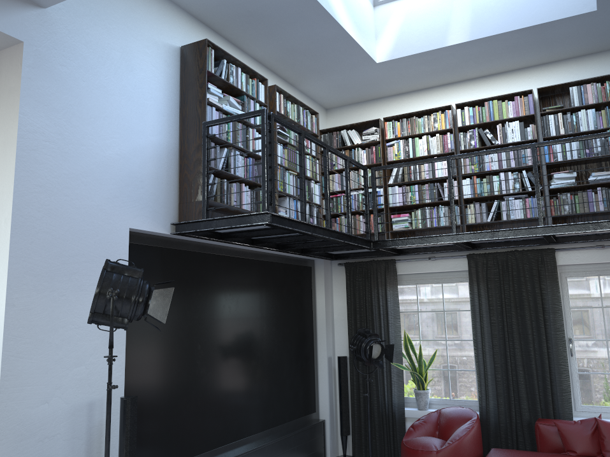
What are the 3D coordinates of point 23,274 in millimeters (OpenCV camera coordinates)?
(-1729, 279, 3461)

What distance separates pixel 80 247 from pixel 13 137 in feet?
2.75

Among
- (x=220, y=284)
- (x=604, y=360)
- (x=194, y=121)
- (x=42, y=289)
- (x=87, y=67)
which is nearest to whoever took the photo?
(x=42, y=289)

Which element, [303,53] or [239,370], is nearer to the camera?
[239,370]

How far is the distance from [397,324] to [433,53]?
10.5 ft

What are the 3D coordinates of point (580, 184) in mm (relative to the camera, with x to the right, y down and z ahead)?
(3012, -485, 6183)

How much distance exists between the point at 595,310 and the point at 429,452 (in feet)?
7.70

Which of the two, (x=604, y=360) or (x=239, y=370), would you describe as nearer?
(x=239, y=370)

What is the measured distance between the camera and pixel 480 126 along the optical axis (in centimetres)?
661

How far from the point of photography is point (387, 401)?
6784mm

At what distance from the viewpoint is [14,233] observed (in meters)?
3.43

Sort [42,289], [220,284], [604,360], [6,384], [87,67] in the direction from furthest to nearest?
[604,360]
[220,284]
[87,67]
[42,289]
[6,384]

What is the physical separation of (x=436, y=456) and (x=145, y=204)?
3.70 meters

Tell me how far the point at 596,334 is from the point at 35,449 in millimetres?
5428

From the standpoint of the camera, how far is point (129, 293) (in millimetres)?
3202

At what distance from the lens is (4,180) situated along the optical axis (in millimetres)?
3495

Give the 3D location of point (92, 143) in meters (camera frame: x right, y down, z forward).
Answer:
(-1.53, -0.61, 4.03)

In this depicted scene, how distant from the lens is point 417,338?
22.9ft

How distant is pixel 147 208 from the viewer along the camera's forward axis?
4473 mm

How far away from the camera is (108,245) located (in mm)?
4080

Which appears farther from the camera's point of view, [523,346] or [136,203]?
[523,346]

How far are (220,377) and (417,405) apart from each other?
260cm

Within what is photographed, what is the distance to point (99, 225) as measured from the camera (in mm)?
4020
